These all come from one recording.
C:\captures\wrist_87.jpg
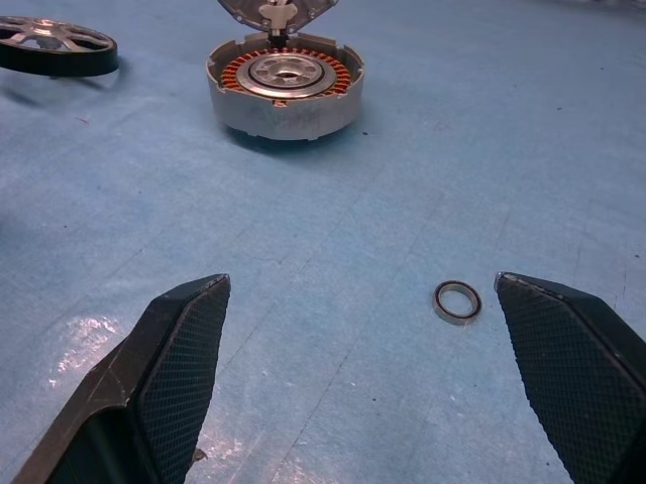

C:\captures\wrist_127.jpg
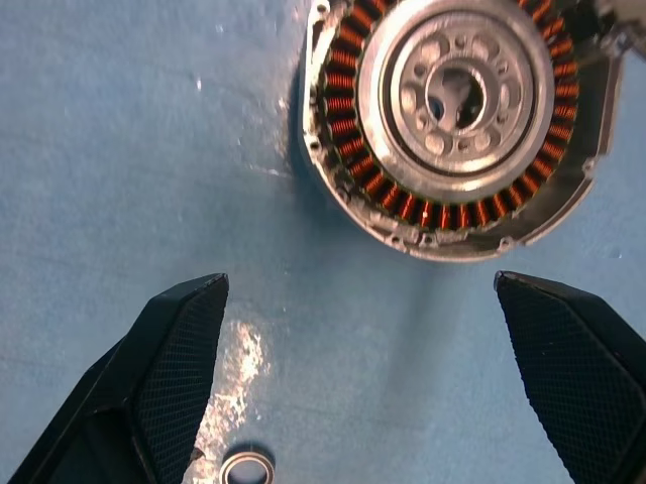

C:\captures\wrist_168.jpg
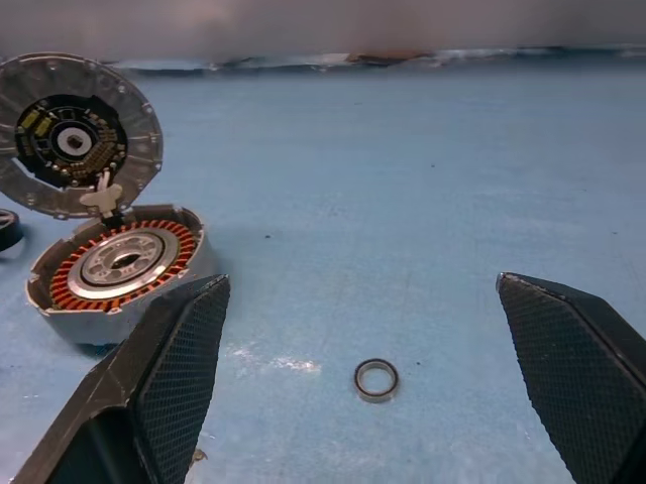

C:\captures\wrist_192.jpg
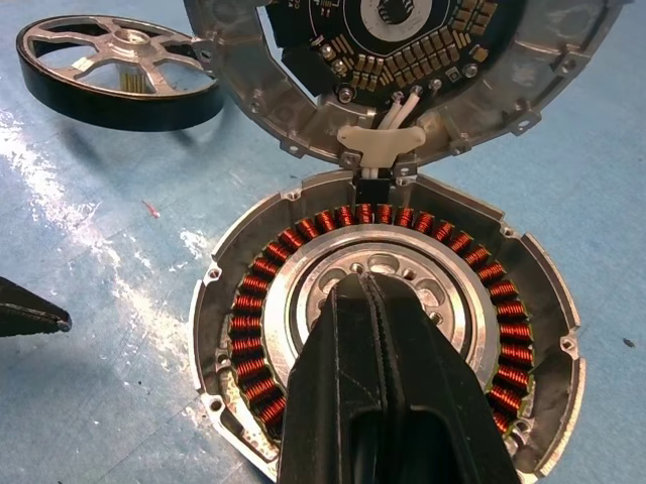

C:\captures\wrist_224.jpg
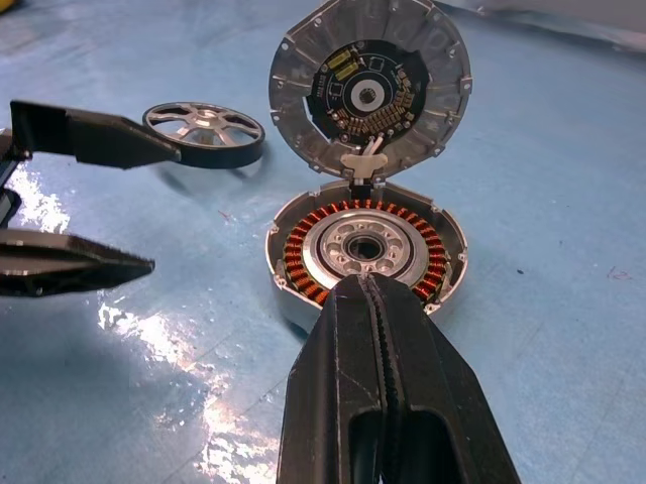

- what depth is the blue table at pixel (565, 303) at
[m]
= 0.203
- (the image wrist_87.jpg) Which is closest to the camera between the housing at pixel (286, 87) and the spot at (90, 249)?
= spot at (90, 249)
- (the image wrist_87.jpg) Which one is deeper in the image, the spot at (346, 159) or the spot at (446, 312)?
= spot at (346, 159)
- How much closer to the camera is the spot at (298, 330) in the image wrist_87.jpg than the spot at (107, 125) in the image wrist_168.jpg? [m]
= 0.071
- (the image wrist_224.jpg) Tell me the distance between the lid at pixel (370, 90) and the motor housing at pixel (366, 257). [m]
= 0.082
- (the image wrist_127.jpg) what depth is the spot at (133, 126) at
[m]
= 0.129
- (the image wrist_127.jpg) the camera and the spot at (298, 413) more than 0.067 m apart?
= Yes
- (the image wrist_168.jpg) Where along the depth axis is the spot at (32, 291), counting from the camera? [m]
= 0.209
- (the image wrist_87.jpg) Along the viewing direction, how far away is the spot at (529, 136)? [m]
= 0.265
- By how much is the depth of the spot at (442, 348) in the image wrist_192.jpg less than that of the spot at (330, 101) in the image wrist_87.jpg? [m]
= 0.159
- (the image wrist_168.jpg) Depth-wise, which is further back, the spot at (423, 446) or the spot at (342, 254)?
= spot at (342, 254)
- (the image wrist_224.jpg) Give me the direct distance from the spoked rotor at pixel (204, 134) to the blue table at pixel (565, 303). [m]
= 0.243
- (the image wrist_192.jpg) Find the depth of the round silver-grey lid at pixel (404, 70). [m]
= 0.103
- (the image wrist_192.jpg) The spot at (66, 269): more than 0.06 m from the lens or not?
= Yes
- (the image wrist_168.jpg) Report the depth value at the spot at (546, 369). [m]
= 0.082
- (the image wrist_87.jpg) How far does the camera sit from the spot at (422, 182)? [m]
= 0.229
